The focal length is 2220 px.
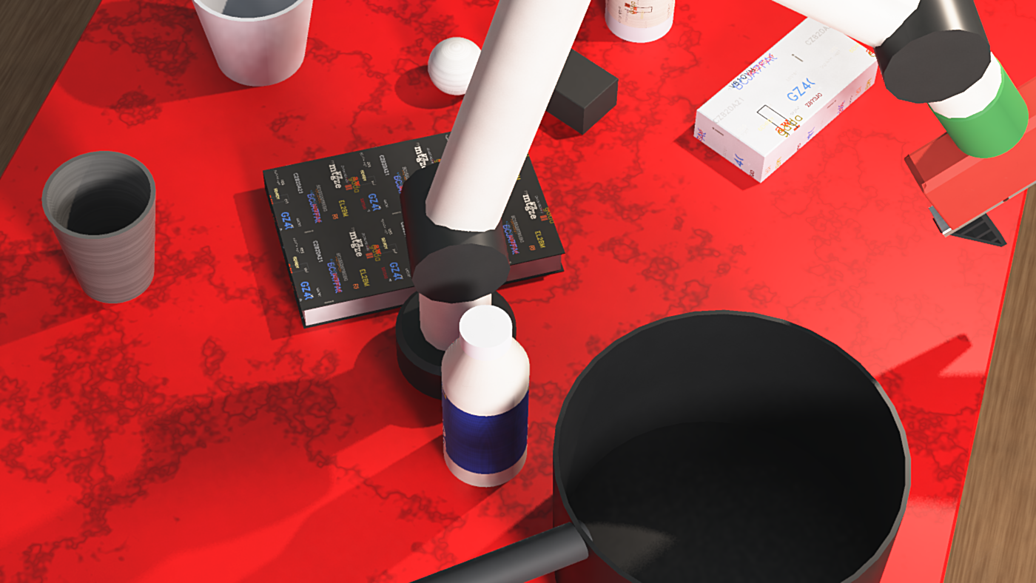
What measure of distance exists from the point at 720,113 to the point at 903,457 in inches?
13.50

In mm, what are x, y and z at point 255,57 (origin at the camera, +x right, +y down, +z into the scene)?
(-179, -160, 1517)

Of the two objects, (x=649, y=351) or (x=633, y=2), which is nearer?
(x=649, y=351)

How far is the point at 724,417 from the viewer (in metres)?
1.382

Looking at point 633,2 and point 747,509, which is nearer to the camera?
point 747,509

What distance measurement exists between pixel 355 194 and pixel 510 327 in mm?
241

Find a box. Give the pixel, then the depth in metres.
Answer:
(785, 98), 1.512 metres

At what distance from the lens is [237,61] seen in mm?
1525

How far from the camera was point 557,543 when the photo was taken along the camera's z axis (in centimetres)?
120.4

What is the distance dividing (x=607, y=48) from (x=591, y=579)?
47.8 cm

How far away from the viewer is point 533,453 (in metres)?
1.375

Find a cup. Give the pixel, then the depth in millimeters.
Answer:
[103, 209], 1439 millimeters

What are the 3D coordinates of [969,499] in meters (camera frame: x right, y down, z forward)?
(0.436, 0.201, 2.145)

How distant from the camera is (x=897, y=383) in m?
1.410

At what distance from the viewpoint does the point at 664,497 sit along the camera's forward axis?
1.353 meters

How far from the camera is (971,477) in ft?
7.085

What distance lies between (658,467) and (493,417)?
0.414 ft

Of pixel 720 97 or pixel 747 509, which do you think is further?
pixel 720 97

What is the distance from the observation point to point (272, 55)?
1519mm
